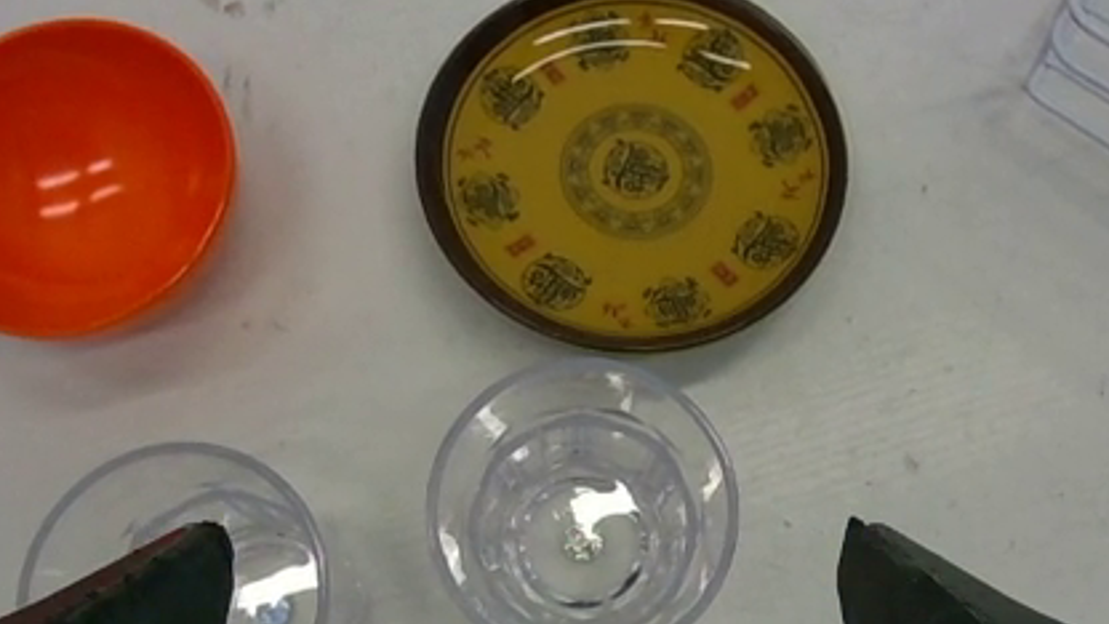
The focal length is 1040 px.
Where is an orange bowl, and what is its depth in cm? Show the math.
Pixel: (65, 164)
Endpoints: (63, 20), (63, 334)
Size in pixels = 334 − 20 = 314 px
Real size ≈ 10.8 cm
Depth = focal length × real size / size in pixels = 1040 × 10.8 / 314 = 35.8 cm
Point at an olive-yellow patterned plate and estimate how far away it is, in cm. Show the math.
Pixel: (633, 148)
Endpoints: (417, 161), (849, 161)
Size in pixels = 849 − 417 = 432 px
Real size ≈ 15.2 cm
Depth = focal length × real size / size in pixels = 1040 × 15.2 / 432 = 36.6 cm
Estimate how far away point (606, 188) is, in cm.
37.4
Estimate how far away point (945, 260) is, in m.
0.384
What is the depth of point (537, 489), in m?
0.366
